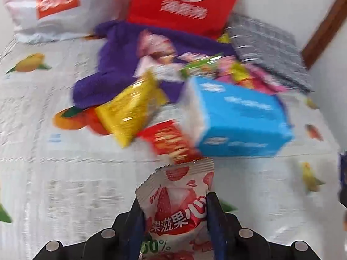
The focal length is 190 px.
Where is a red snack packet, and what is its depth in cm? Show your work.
Position in the image: (169, 142)
Edge pixels: (157, 155), (184, 134)
Size in the image = √((184 - 157)² + (155 - 134)²) = 34 px
Real size ≈ 4.0 cm
Distance = focal length · real size / size in the image = 190 · 4.0 / 34 = 22.4 cm
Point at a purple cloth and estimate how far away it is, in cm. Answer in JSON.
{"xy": [108, 79], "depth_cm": 21.9}
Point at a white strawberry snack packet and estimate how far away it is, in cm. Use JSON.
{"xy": [176, 212], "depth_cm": 10.8}
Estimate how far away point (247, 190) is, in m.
0.23
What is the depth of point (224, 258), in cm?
6.9
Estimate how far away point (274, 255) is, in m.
0.07
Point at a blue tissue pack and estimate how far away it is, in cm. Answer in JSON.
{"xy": [241, 120], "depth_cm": 21.4}
